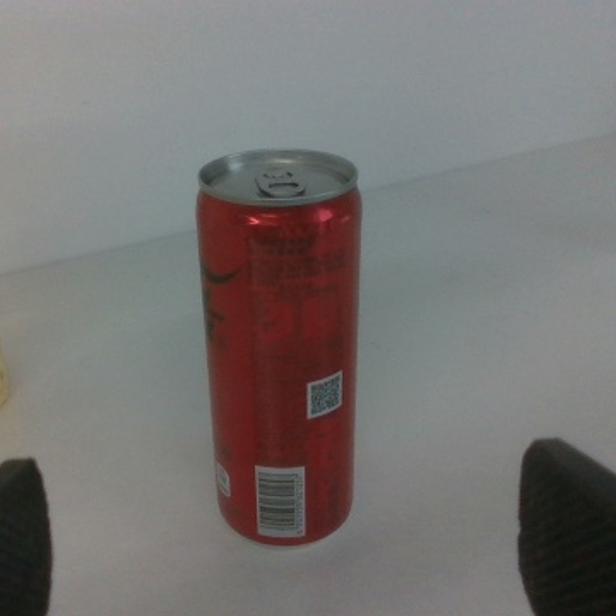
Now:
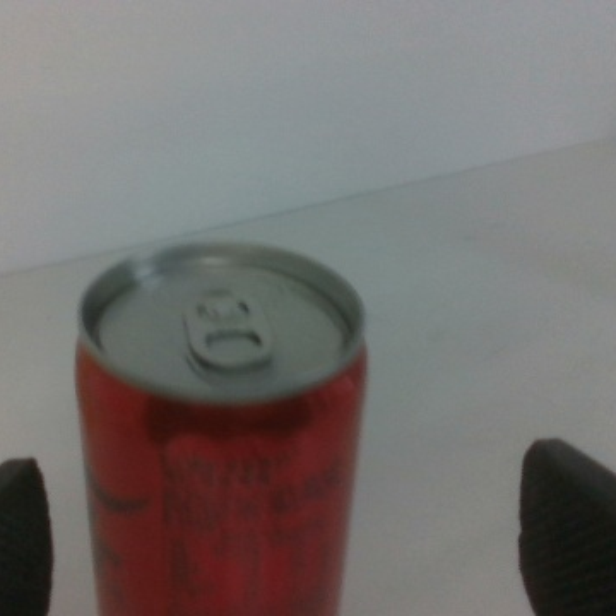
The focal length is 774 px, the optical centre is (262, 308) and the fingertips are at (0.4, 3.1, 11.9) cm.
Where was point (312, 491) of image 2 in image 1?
[330, 266]
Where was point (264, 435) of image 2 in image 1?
[300, 225]
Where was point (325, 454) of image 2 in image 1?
[336, 244]
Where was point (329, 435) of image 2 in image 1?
[337, 232]
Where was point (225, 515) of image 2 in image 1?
[281, 276]
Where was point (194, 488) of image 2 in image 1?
[264, 258]
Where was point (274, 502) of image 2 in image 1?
[308, 267]
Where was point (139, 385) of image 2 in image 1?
[231, 200]
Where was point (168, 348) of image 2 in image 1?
[247, 191]
